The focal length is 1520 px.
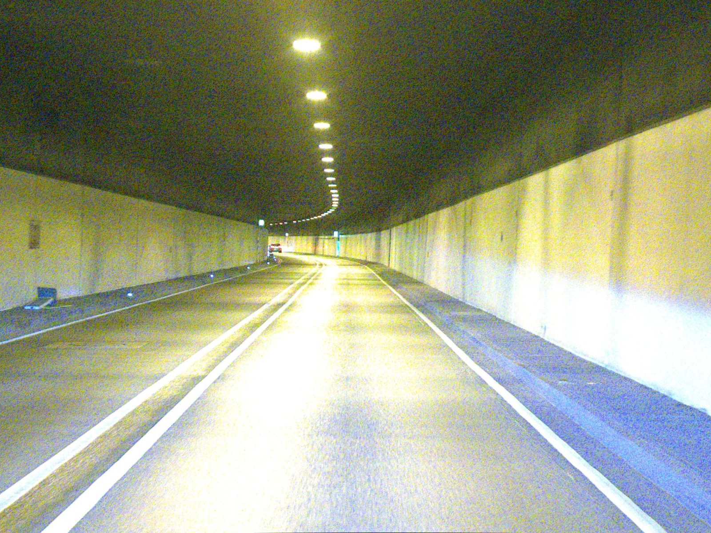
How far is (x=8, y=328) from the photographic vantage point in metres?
25.1

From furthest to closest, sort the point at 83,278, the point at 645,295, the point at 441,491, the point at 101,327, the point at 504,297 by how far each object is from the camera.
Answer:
the point at 83,278 > the point at 504,297 > the point at 101,327 > the point at 645,295 > the point at 441,491

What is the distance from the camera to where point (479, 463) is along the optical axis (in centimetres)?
1119

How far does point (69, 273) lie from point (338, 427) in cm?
2195

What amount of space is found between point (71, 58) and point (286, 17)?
6.80 meters

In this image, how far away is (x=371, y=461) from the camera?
36.9 ft

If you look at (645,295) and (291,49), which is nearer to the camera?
(645,295)

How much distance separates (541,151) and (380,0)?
22.7ft

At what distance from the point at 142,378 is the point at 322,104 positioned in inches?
712

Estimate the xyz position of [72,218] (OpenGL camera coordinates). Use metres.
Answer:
(-6.38, 1.07, -34.43)

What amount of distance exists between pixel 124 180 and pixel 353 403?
2704 centimetres

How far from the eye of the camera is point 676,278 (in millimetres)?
14603

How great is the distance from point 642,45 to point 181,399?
6.46 metres

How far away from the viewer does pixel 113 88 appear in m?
32.7

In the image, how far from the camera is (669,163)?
15.2m

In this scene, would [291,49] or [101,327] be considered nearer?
[291,49]

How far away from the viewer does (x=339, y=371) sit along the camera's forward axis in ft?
63.2

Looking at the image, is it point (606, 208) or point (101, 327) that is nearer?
point (606, 208)

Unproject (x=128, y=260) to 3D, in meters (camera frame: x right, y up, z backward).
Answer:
(-6.37, 0.18, -42.89)

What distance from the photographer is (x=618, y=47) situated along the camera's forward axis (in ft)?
60.5

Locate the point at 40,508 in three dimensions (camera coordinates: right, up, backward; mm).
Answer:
(-1884, -1438, -9150)

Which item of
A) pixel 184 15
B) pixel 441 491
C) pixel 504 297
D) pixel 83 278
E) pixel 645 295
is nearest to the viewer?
pixel 441 491

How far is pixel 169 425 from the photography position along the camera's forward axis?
1346cm
